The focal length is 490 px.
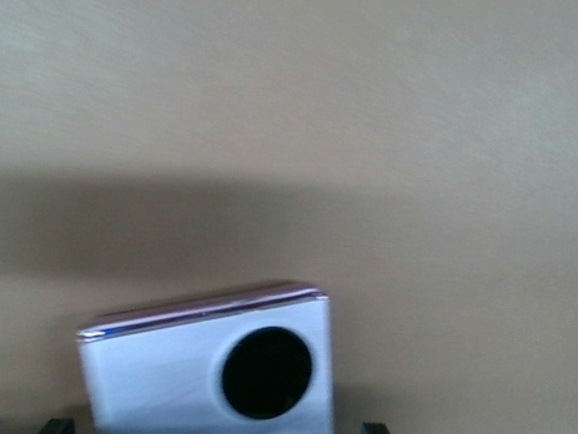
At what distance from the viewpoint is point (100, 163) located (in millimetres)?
139

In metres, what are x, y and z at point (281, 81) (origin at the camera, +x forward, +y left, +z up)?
(0.154, 0.003, 0.042)

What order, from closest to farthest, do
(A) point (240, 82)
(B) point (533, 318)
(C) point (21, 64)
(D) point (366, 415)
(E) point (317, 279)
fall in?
(C) point (21, 64)
(A) point (240, 82)
(E) point (317, 279)
(D) point (366, 415)
(B) point (533, 318)

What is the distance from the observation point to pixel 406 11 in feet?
0.54

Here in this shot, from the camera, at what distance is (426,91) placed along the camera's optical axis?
173 millimetres

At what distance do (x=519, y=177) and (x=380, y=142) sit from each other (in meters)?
0.06

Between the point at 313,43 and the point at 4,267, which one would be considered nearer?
the point at 4,267

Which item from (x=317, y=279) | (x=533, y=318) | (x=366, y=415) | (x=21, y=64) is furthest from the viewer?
(x=533, y=318)

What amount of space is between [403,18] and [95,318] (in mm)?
139

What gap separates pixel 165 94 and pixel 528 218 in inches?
5.88

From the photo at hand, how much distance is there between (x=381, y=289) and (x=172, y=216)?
0.08 m

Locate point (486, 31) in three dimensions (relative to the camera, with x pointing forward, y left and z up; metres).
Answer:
(0.177, -0.068, 0.064)

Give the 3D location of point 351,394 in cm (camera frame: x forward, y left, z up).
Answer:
(18.7, -2.4, -7.0)

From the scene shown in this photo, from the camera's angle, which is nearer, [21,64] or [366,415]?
[21,64]

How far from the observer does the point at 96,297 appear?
14.6cm

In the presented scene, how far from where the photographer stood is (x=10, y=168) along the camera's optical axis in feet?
0.43

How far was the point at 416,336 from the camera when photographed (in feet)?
0.63

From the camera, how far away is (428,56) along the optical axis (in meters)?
0.17

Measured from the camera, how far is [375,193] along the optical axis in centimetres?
17.4

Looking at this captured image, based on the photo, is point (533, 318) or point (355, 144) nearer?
point (355, 144)

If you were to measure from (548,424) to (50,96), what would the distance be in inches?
9.91

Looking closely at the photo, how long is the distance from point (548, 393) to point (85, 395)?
203 millimetres

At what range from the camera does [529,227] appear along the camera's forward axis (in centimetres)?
20.3
